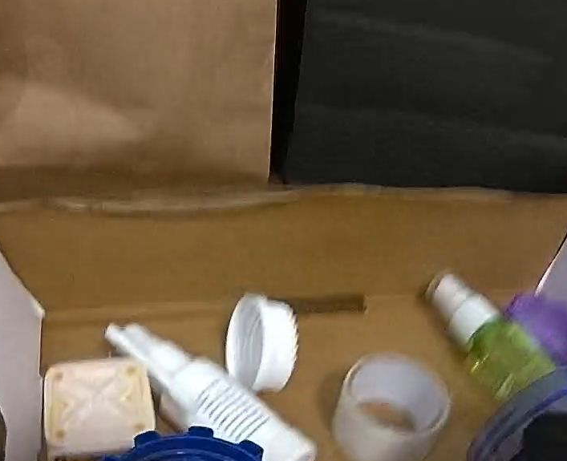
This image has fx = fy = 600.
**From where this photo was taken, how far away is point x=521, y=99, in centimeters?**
40.5

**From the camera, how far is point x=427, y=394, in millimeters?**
239

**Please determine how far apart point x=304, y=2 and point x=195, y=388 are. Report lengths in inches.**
9.8

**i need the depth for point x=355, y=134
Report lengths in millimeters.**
403

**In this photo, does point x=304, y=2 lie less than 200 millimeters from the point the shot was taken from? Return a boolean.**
false

